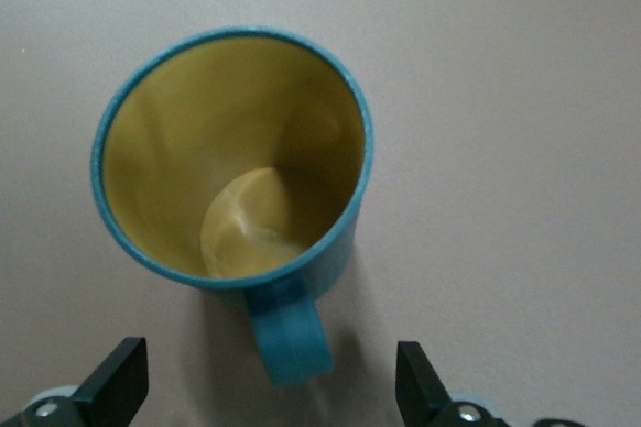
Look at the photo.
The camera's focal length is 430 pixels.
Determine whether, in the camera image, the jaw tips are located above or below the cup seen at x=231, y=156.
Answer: below
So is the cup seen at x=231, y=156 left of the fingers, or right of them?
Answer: left
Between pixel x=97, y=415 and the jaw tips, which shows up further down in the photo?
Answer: pixel x=97, y=415
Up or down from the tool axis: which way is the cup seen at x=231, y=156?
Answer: up
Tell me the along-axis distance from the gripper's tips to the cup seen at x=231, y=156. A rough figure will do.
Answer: approximately 4 cm
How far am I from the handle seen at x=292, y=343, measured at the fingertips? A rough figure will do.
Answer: approximately 6 cm
